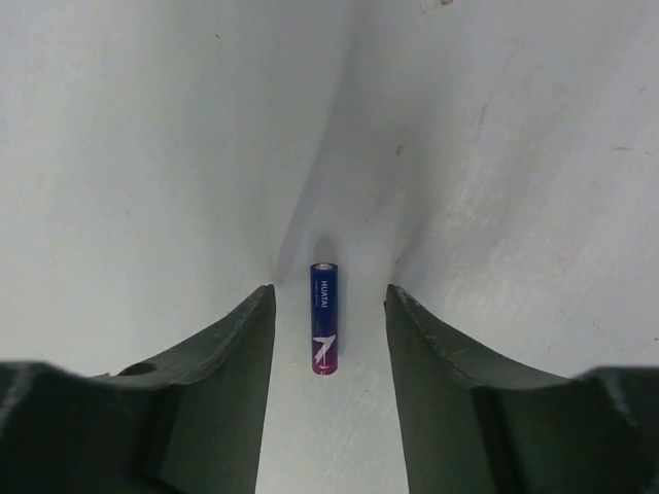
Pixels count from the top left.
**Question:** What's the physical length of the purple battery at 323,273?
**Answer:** 4.4 cm.

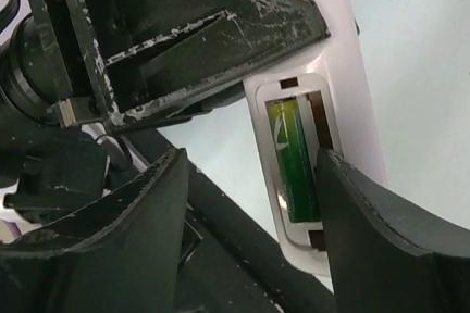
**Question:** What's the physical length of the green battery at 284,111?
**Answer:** 4.4 cm.

